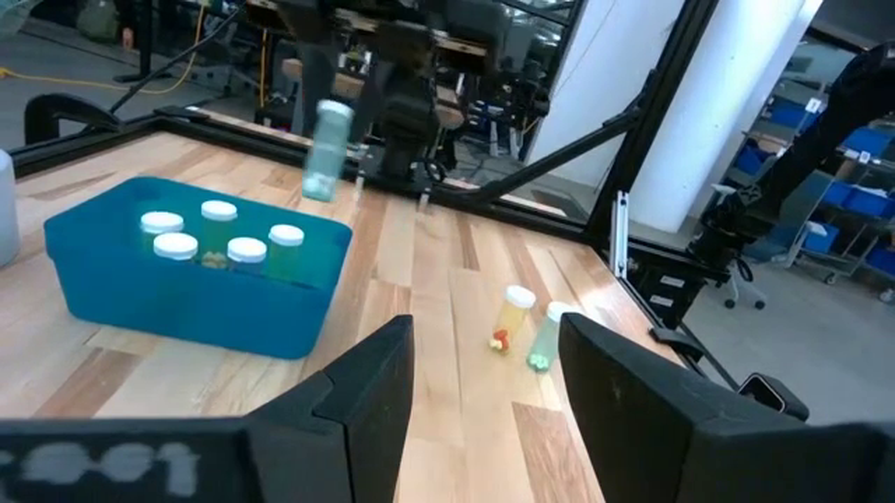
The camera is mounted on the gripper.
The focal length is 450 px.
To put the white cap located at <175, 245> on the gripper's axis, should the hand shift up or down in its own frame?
down
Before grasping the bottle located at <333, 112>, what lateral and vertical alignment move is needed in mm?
left 89 mm / up 42 mm
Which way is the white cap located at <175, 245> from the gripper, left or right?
left
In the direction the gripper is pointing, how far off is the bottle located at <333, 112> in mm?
219 mm
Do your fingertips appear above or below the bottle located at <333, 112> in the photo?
below
